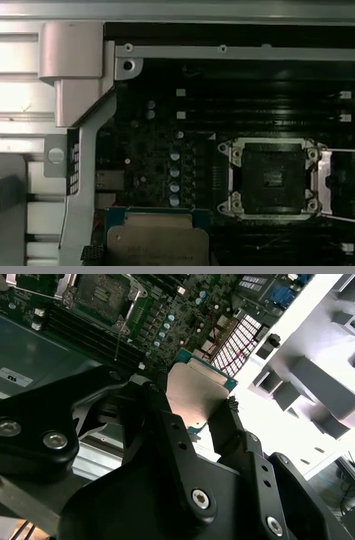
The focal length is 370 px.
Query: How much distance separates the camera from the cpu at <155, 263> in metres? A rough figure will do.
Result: ~0.15 m.
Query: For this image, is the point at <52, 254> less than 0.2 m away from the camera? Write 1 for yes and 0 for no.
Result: 0
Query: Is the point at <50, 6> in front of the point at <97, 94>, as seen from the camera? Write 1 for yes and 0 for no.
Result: 0
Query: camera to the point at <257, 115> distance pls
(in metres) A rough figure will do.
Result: ~0.35 m.
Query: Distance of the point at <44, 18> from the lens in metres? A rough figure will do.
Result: ~0.35 m.
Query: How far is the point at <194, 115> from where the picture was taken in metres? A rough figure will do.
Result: ~0.34 m.
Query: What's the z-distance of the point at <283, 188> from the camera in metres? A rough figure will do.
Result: ~0.35 m.
